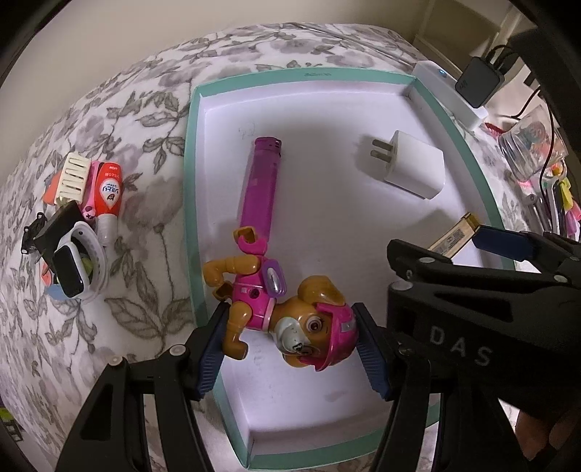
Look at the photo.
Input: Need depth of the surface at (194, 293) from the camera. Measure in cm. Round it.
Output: 11 cm.
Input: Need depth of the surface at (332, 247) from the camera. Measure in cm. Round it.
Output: 14 cm.
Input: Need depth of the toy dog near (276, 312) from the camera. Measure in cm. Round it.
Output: 10 cm.
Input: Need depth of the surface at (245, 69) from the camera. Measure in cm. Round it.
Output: 19 cm.
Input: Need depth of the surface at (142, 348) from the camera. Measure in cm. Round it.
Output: 13 cm.
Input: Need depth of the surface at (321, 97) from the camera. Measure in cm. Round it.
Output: 18 cm.
